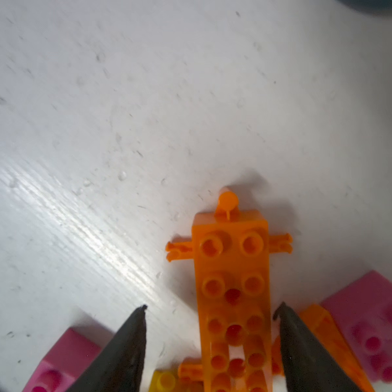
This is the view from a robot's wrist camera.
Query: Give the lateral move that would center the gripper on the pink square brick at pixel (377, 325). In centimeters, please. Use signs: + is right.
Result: +7.4
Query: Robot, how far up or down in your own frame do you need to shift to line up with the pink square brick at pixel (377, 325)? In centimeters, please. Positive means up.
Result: -0.7
